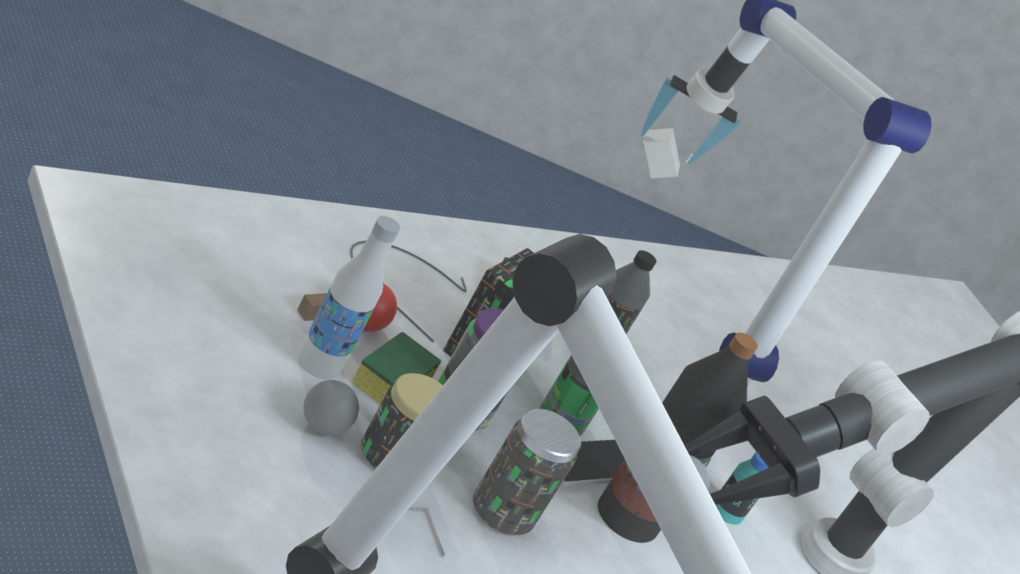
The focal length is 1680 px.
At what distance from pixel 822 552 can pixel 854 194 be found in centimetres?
50.2

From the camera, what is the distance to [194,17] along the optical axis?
4570 mm

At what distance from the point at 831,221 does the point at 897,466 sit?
348mm

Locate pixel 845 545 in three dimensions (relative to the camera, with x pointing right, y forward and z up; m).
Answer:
(0.446, 2.233, -0.344)

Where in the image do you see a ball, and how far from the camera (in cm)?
(331,407), 198.6 cm

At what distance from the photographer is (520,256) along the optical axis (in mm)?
2252

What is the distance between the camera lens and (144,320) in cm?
204.7

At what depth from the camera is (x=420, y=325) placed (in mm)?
2288

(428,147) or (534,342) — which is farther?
(428,147)

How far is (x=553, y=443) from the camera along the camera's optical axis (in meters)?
1.969

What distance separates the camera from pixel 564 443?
1.977 metres

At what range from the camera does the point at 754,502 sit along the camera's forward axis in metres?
2.230

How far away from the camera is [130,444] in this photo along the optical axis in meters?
1.872

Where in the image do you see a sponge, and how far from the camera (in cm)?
(393,365), 212.5 cm

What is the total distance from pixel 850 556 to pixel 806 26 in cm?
255.8

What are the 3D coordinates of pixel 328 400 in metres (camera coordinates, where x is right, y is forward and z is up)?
(-0.214, 1.987, -0.135)

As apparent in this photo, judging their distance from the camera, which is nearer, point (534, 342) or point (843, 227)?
point (534, 342)

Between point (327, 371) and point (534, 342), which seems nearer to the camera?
point (534, 342)

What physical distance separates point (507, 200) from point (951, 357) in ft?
8.438
